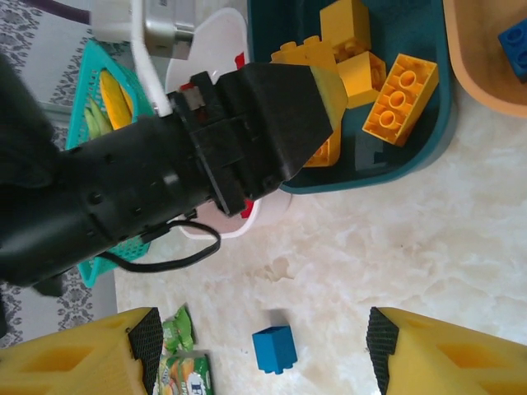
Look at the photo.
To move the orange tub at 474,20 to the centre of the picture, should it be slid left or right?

left

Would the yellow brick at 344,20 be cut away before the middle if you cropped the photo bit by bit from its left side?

no

